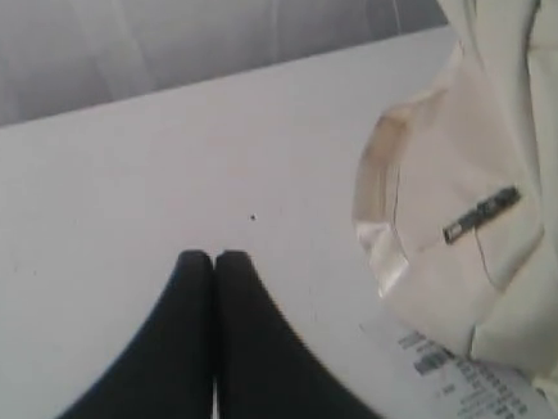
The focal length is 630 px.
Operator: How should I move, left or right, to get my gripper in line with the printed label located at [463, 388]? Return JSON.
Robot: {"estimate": "right"}
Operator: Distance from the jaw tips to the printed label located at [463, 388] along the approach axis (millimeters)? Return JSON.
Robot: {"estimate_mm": 130}
